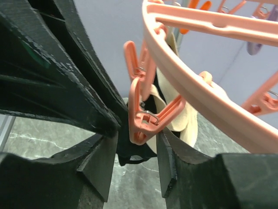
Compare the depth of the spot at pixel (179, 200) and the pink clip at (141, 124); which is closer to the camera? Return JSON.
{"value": "spot at pixel (179, 200)"}

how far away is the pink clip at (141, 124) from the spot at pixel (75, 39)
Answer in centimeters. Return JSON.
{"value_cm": 6.0}

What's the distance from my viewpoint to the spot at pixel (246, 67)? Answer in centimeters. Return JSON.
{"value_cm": 57.0}

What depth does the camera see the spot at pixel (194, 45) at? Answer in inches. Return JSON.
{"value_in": 20.9}

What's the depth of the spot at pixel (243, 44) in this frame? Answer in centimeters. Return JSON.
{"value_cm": 56.8}

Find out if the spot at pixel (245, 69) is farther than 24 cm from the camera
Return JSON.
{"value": true}

